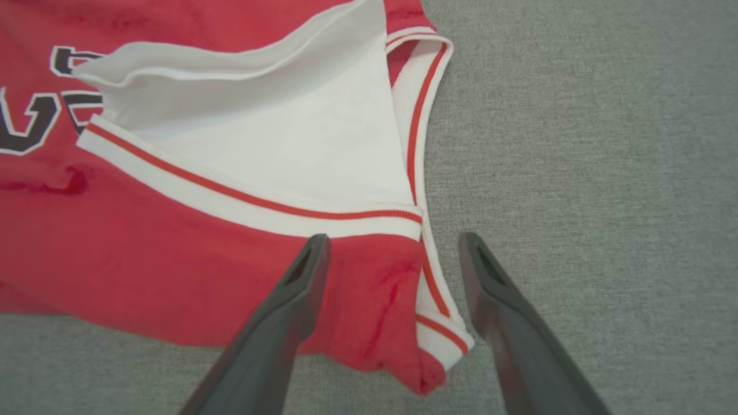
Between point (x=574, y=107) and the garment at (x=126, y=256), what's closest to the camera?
The garment at (x=126, y=256)
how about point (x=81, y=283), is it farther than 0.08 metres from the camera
Yep
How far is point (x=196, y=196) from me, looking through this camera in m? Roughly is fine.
0.14 metres
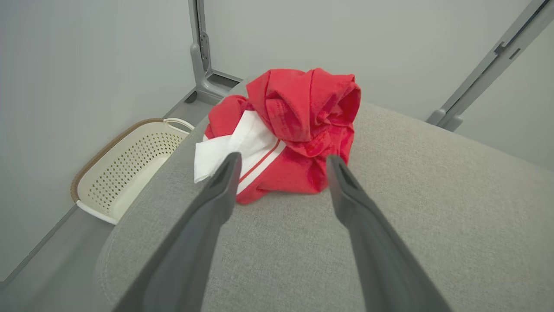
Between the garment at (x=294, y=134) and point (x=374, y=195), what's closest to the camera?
The garment at (x=294, y=134)
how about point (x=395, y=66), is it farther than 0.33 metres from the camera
Yep
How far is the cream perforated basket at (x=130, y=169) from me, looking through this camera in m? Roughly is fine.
0.60 metres
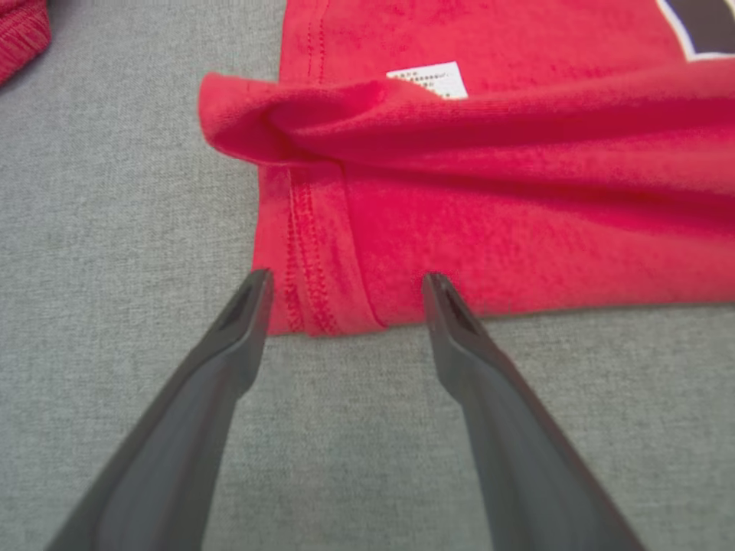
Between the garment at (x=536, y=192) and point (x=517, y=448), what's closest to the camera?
Point (x=517, y=448)
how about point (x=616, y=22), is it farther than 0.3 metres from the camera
Nope
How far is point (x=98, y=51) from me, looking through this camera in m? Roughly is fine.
0.16 metres
